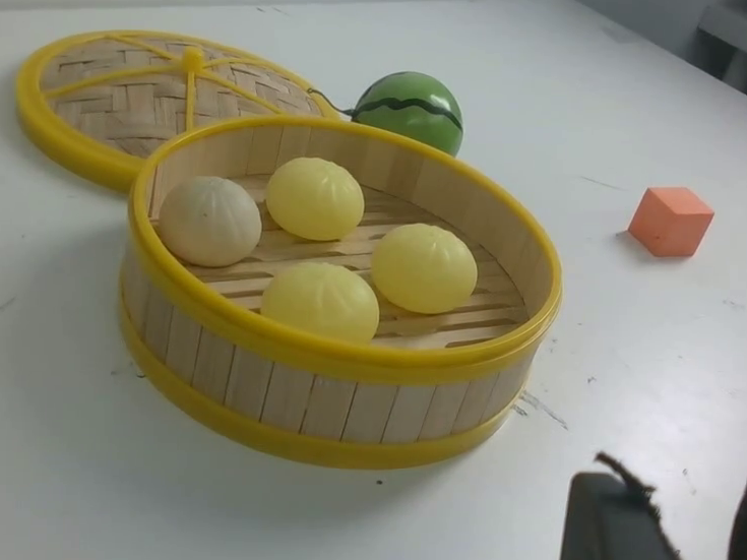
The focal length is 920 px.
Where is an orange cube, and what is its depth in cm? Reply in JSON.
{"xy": [673, 214], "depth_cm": 60.5}
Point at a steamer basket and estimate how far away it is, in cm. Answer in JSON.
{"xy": [392, 402], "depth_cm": 38.7}
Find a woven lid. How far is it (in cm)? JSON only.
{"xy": [117, 87], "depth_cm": 58.0}
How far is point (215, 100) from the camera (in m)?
0.584
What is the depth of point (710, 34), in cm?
131.8
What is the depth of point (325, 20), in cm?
86.5
